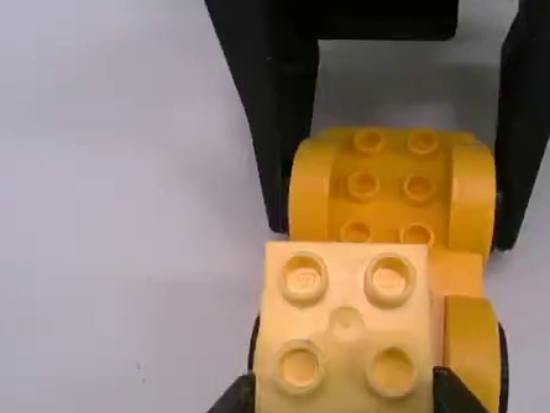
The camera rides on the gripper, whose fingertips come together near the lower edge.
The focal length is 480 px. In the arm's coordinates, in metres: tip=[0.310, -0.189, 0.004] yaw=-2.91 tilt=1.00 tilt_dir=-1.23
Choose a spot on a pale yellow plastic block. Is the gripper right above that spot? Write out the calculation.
Pale yellow plastic block: at (350, 340)
Where the gripper would land: (345, 397)
Error right in the image ≈ 0.003 m
Error up in the image ≈ 0.009 m
Image right, in the arm's axes = (cos(yaw), sin(yaw)) = (cos(-2.91), sin(-2.91)) = (-0.973, -0.230)
Image up, in the arm's axes = (-sin(yaw), cos(yaw)) = (0.230, -0.973)
Move = error right × image right + error up × image up = 0.003 × (-0.973, -0.230) + 0.009 × (0.230, -0.973) = (-0.001, -0.009) m
Target = tip + move = (0.310, -0.189) + (-0.001, -0.009) = (0.309, -0.198) m
Length of the move = √((-0.001)² + (-0.009)²) = 0.009 m
Lined up (within 0.02 m)? 0.009 < 0.02, so yes
